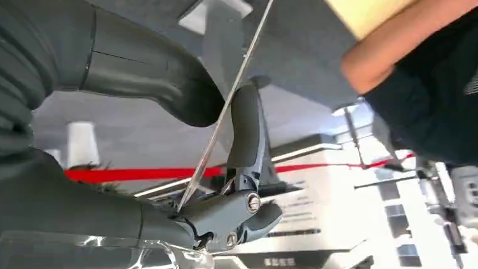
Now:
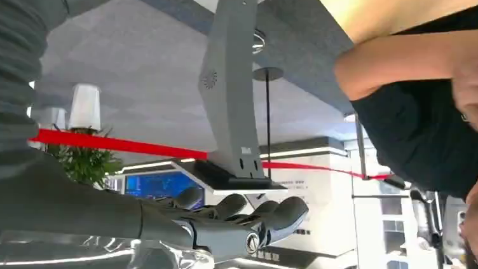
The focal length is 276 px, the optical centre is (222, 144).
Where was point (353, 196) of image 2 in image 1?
[355, 187]
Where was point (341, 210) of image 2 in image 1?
[345, 203]
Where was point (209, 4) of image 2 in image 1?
[197, 26]
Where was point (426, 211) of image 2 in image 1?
[434, 188]
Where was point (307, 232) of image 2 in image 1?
[317, 231]
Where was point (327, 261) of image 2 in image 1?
[342, 256]
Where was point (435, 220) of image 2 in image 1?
[444, 195]
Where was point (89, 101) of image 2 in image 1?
[84, 137]
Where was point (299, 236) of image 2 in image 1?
[310, 236]
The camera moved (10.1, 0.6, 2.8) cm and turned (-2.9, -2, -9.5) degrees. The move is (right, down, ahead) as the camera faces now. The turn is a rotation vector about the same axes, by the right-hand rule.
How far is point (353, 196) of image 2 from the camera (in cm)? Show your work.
Match in image 1: (355, 187)
Lens distortion: small
With the camera's turn undone = (355, 187) rotated by (2.9, 2, 9.5) degrees = (358, 196)
Parallax in x = 358 - 353 = 5 px, too small to triangulate
Estimated depth ≈ 591.8 cm
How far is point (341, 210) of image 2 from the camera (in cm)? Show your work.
Match in image 1: (345, 203)
Lens distortion: small
With the camera's turn undone = (345, 203) rotated by (2.9, 2, 9.5) degrees = (345, 210)
Parallax in x = 345 - 341 = 4 px, too small to triangulate
Estimated depth ≈ 545.0 cm
